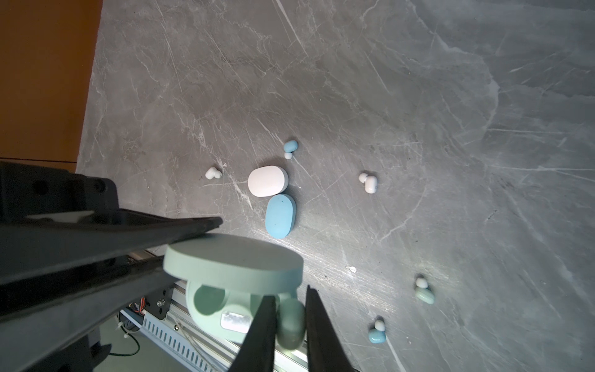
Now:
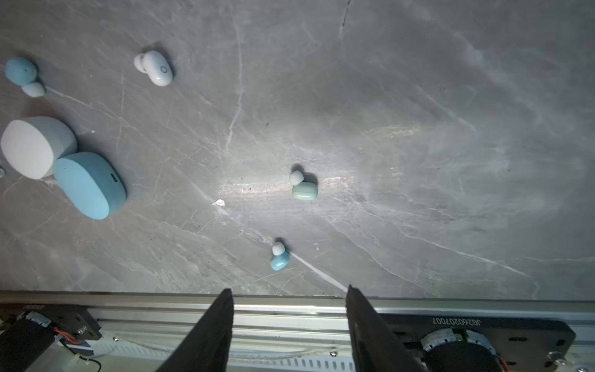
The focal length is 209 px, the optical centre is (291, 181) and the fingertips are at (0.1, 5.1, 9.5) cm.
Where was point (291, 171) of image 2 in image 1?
[418, 276]
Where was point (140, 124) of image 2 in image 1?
[333, 199]
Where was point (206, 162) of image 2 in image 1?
[361, 241]
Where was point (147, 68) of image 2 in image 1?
[367, 183]
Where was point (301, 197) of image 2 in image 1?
[421, 297]
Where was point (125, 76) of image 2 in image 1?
[344, 175]
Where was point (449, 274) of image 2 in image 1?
out of view
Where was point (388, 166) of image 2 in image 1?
[490, 309]
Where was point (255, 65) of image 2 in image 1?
[426, 209]
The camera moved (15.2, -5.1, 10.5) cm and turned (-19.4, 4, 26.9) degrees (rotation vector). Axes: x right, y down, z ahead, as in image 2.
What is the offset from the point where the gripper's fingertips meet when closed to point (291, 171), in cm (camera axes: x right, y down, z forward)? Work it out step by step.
Same point in image 1: (418, 276)
Lens distortion: small
With the camera's turn undone = (418, 276) rotated by (19.4, -4, -26.9) degrees = (405, 143)
Parallax in x = 405 - 291 = 114 px
Pixels from centre = 405 - 291 = 114 px
Depth = (focal length × move right - pixels from centre × move ahead) / parallax = (209 × 15.2 - 114 × 10.5) / 114 = (3176.8 - 1197) / 114 = 1979.8 / 114 = 17.4 cm
Right of the camera = (x - centre x) × depth / focal length = (291 - 291) × 17.4 / 209 = 0.0 cm
Down from the camera = (y - centre y) × depth / focal length = (171 - 181) × 17.4 / 209 = -0.8 cm
Offset = (right, down, depth) - fingertips = (0.0, -0.8, 17.4) - (0.1, 5.1, 9.5) = (-0.1, -5.9, 7.9) cm
Between the fingers? no
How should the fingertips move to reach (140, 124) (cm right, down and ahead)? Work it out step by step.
Same point in image 1: (333, 199)
Lens distortion: small
With the camera's turn undone = (333, 199) rotated by (19.4, -4, -26.9) degrees = (307, 111)
Parallax in x = 307 - 140 = 167 px
Pixels from centre = 307 - 291 = 16 px
Depth = (focal length × move right - pixels from centre × move ahead) / parallax = (209 × 15.2 - 16 × 10.5) / 167 = (3176.8 - 168) / 167 = 3008.8 / 167 = 18.0 cm
Right of the camera ≈ -13.0 cm
Down from the camera ≈ -4.6 cm
Offset = (right, down, depth) - fingertips = (-13.0, -4.6, 18.0) - (0.1, 5.1, 9.5) = (-13.1, -9.7, 8.5) cm
Between the fingers? no
